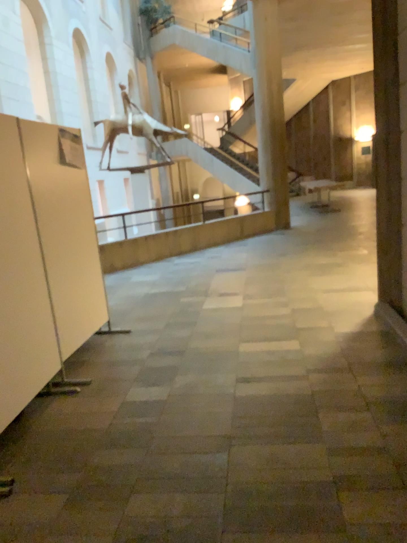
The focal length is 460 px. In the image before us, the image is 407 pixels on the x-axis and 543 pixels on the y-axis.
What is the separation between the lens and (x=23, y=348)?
2.88 meters

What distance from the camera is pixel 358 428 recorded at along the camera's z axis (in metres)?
2.51

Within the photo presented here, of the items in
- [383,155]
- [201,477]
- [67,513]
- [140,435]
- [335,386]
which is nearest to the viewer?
[67,513]

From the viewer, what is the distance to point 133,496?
2.15 m

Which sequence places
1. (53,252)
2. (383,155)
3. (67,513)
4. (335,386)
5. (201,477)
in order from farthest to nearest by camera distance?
(383,155), (53,252), (335,386), (201,477), (67,513)

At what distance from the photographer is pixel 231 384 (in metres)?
3.18

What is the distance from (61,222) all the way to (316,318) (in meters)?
2.43

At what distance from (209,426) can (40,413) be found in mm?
1152

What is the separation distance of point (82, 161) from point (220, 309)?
2.05 meters

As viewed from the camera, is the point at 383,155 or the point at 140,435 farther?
the point at 383,155

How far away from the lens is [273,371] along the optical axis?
331 cm

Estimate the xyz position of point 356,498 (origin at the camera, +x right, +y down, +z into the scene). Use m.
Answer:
(0.67, 1.00, 2.01)

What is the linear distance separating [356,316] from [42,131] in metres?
3.10

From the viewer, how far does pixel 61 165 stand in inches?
147

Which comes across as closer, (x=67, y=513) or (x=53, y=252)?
(x=67, y=513)

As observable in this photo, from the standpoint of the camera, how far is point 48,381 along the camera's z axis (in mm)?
3361

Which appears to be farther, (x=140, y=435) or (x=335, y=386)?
(x=335, y=386)

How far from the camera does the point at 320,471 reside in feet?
7.22

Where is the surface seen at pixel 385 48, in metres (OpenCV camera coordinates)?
(1.53, -1.86, 3.85)

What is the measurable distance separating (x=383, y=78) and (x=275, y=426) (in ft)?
10.0

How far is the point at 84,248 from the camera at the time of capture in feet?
13.5

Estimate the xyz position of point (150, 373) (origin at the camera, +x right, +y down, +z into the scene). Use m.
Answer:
(-0.41, 0.79, 3.48)

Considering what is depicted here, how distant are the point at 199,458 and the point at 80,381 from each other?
136cm
